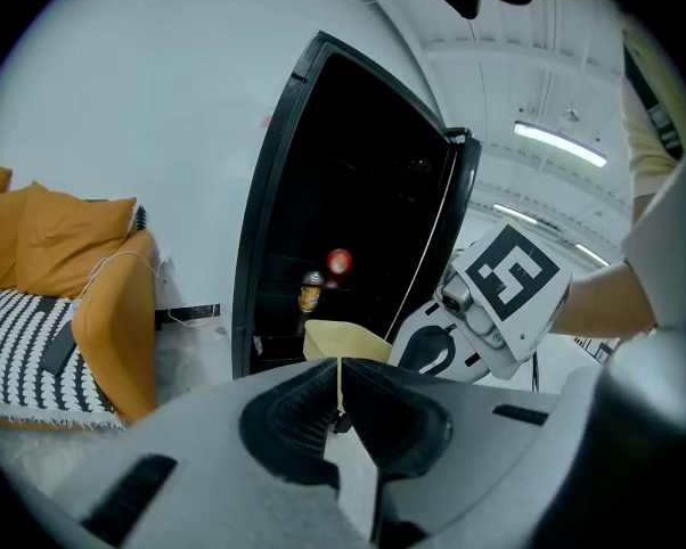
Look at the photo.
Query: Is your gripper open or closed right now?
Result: Closed, or nearly so
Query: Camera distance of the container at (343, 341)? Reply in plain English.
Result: The distance from the camera to the container at (343, 341) is 28.9 centimetres.
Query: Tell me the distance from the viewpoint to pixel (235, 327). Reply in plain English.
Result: In camera coordinates, pixel (235, 327) has a depth of 24.4 centimetres.
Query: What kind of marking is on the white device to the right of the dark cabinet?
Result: It has a black and white square marker, like a fiducial tag.
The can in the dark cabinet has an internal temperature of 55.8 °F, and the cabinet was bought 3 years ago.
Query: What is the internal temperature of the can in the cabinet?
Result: The can's internal temperature is 55.8 °F.
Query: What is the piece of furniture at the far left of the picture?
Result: It is an orange sofa.
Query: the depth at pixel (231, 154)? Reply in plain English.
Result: The range from the camera to pixel (231, 154) is 60.2 centimetres.
